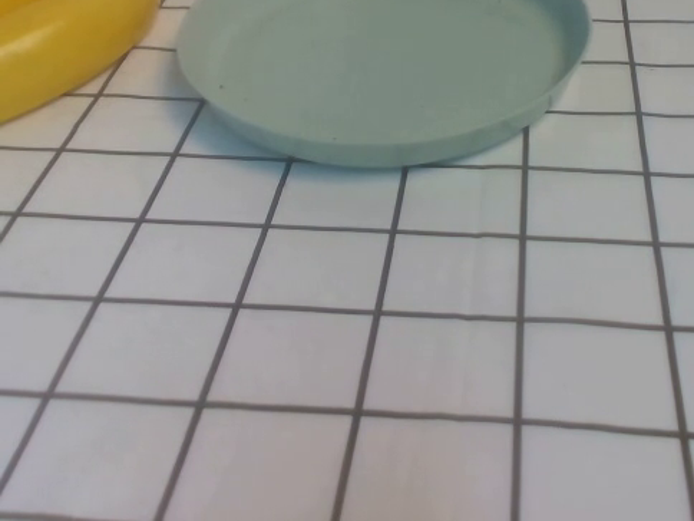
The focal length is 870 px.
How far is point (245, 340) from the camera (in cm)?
29.4
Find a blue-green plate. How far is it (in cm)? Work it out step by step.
Pixel: (380, 40)
Edges: (177, 49), (585, 49)
Size in the image = 585 - 177 = 408 px
Physical size ≈ 18.7 cm
Distance = focal length × physical size / size in the image = 870 × 18.7 / 408 = 39.9 cm
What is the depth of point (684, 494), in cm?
25.1
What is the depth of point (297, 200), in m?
0.347
